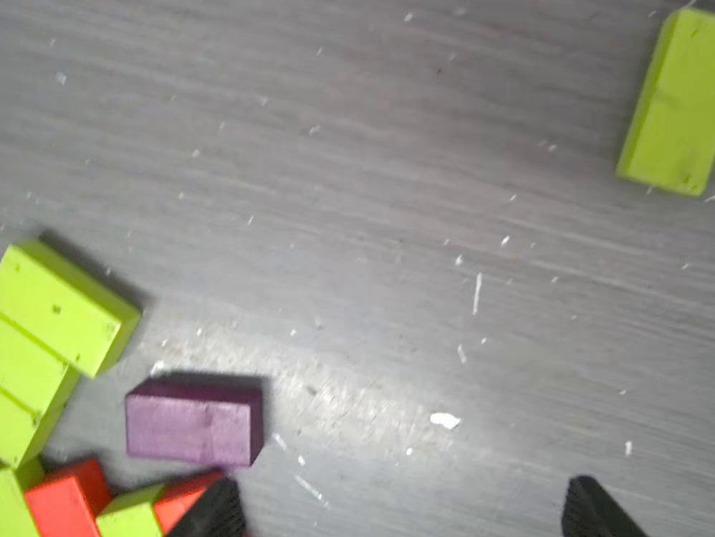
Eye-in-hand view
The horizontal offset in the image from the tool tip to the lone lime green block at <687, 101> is 9.8 centimeters to the right.
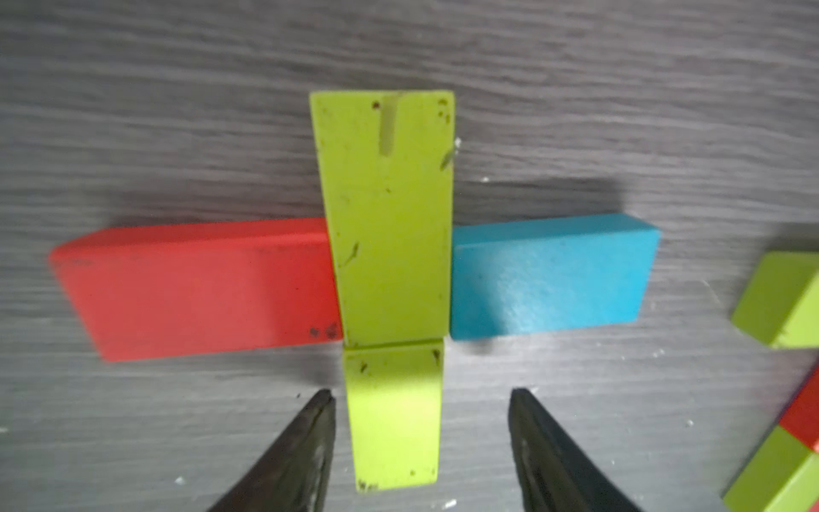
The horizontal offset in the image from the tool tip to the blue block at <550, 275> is 3.7 centimeters to the right.
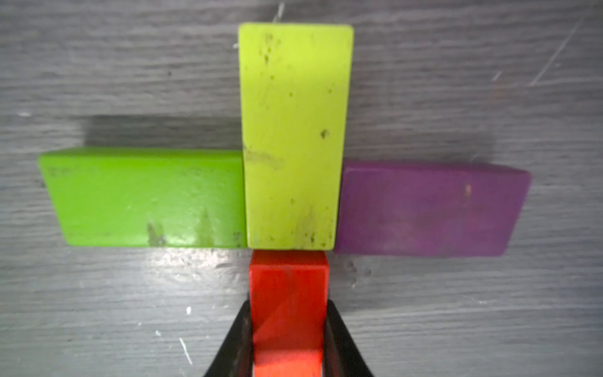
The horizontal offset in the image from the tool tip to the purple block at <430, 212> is 4.3 centimeters to the right.
